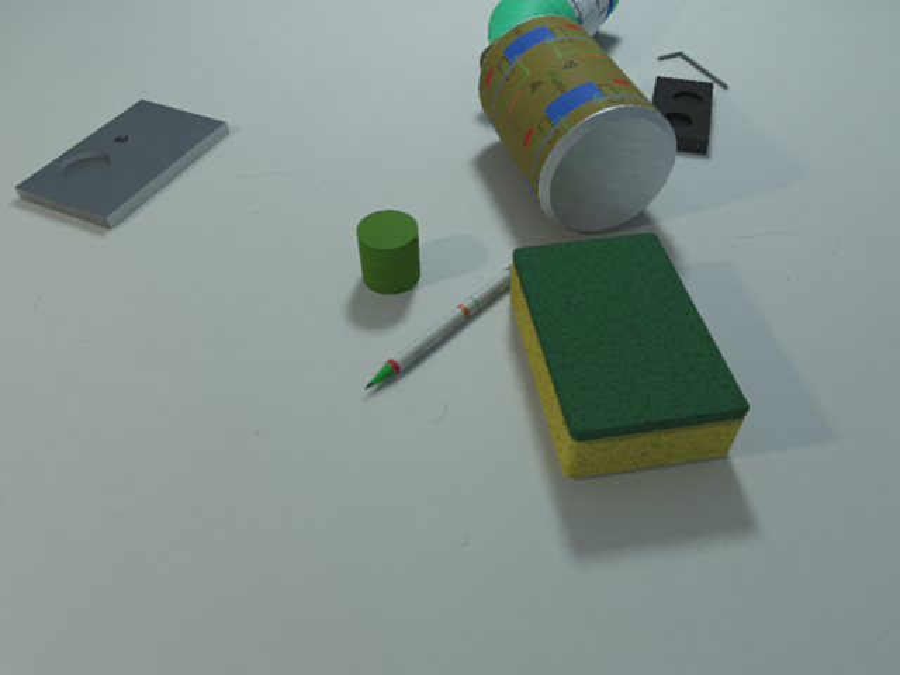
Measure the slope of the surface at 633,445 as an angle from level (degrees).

89 deg

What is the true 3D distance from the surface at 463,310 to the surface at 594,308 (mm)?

66 mm

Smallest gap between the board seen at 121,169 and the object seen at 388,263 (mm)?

142 mm

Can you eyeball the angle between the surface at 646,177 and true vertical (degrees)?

0 deg

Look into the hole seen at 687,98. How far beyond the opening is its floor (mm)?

3 mm

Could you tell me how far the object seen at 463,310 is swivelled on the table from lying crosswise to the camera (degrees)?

47 deg

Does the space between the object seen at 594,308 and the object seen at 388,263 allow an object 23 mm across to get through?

Yes

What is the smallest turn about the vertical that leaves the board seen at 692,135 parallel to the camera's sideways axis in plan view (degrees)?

74 deg

